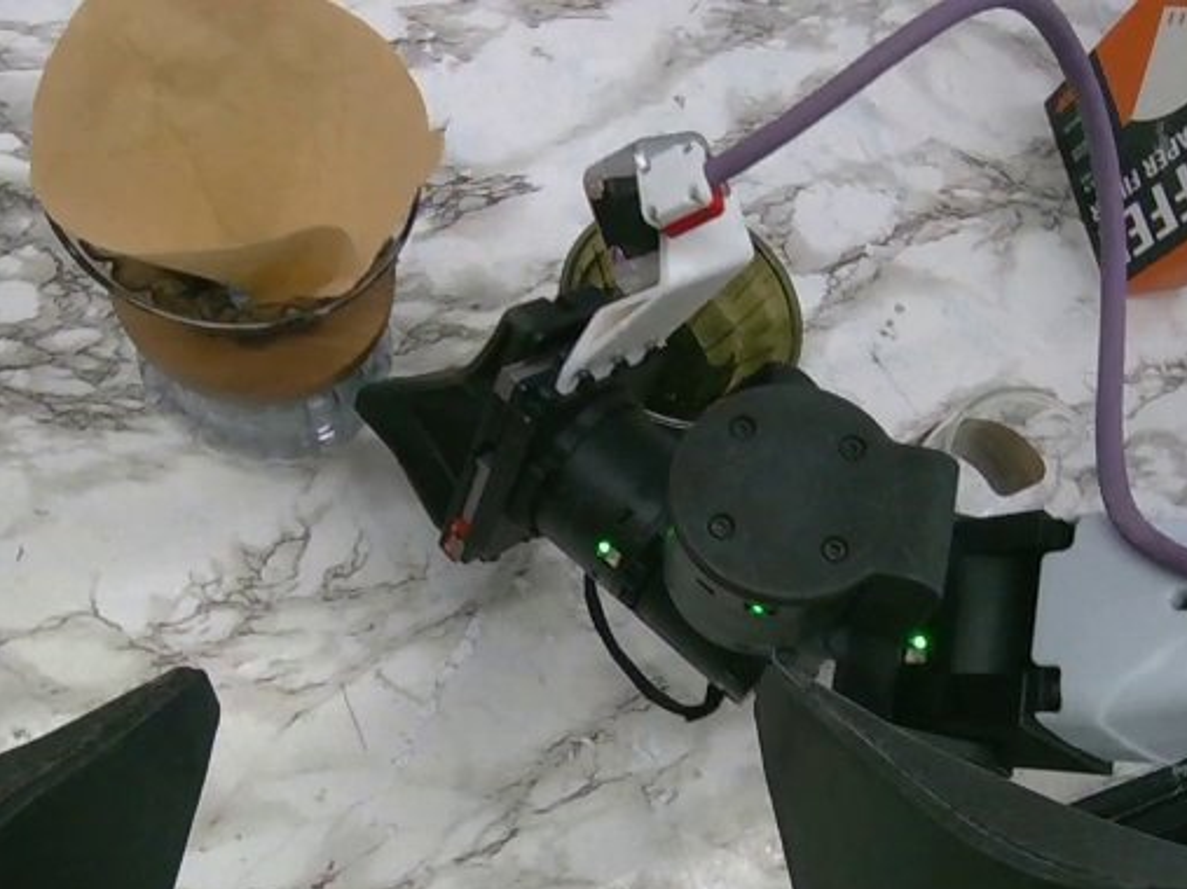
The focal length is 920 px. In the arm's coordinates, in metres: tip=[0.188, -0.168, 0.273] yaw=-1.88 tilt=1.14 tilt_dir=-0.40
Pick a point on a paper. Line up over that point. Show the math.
Paper: pixel (230, 141)
Going straight down, the gripper lands at: (389, 764)
Error right in the picture ≈ -0.060 m
Error up in the picture ≈ 0.158 m
Picture right, in the arm's axes = (cos(yaw), sin(yaw)) = (cos(-1.88), sin(-1.88)) = (-0.304, -0.953)
Picture up, in the arm's axes = (-sin(yaw), cos(yaw)) = (0.953, -0.304)
Move = error right * picture right + error up * picture up = -0.060 * (-0.304, -0.953) + 0.158 * (0.953, -0.304) = (0.169, 0.009) m
Target = tip + move = (0.188, -0.168) + (0.169, 0.009) = (0.357, -0.159) m
Length of the move = sqrt(0.169^2 + 0.009^2) = 0.169 m
Already lined up (within 0.02 m)? 0.169 >= 0.02, so no
